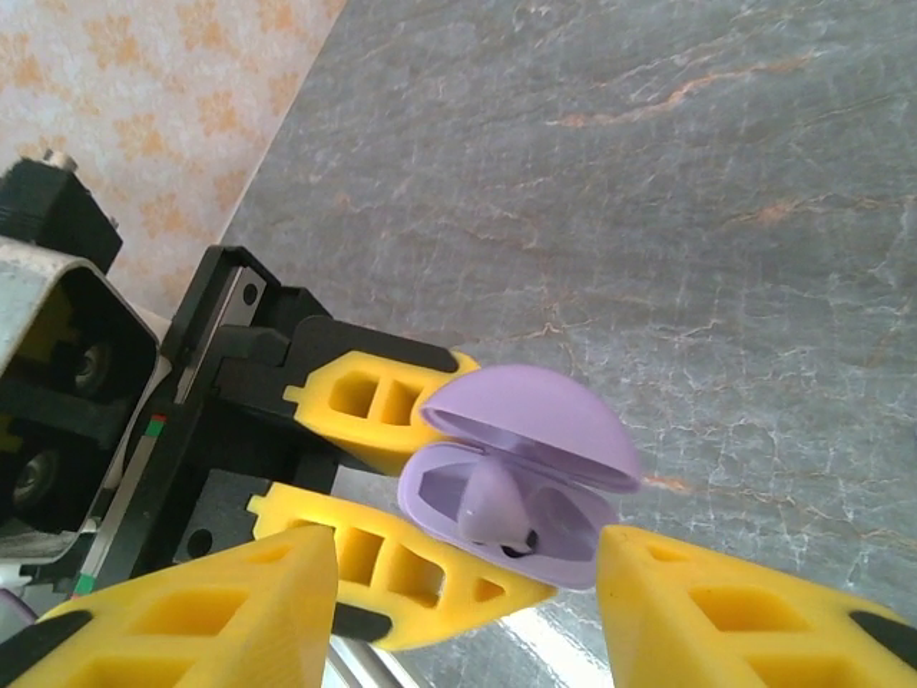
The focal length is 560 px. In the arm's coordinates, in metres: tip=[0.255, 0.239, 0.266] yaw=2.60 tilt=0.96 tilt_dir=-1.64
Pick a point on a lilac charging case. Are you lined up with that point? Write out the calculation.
Lilac charging case: pixel (552, 433)
Spot straight below the gripper: (532, 550)
Offset right in the picture: about 0.011 m
Offset up in the picture: about 0.021 m
Picture right, in the arm's axes = (cos(yaw), sin(yaw)) = (cos(2.60), sin(2.60)) = (-0.857, 0.516)
Picture up, in the arm's axes = (-sin(yaw), cos(yaw)) = (-0.516, -0.857)
Move = offset right * picture right + offset up * picture up = 0.011 * (-0.857, 0.516) + 0.021 * (-0.516, -0.857) = (-0.020, -0.012) m
Goal = tip + move = (0.255, 0.239) + (-0.020, -0.012) = (0.235, 0.227) m
Length of the move = sqrt((-0.020)^2 + (-0.012)^2) = 0.023 m
Lined up (within 0.02 m)? 0.023 >= 0.02, so no
